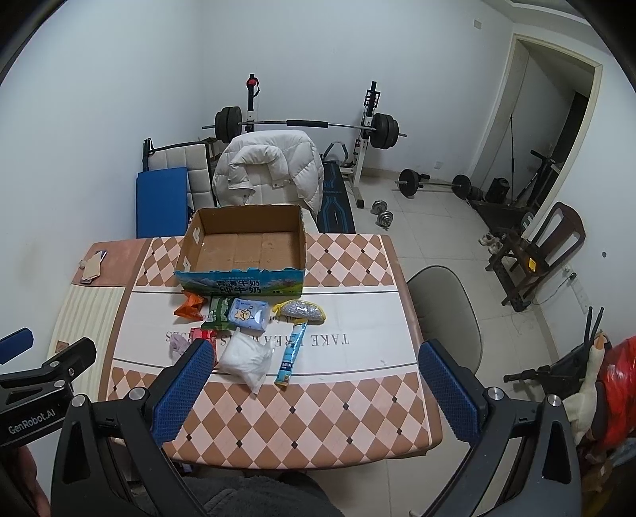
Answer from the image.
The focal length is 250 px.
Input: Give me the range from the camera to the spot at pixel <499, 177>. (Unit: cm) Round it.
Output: roughly 238 centimetres
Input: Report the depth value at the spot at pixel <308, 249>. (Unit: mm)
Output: roughly 766 millimetres
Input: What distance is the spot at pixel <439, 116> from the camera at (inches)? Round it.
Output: roughly 75 inches
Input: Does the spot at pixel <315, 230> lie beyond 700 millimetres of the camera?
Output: yes
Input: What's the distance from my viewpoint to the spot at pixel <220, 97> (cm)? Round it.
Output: roughly 165 centimetres
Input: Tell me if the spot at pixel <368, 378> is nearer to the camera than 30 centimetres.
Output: no
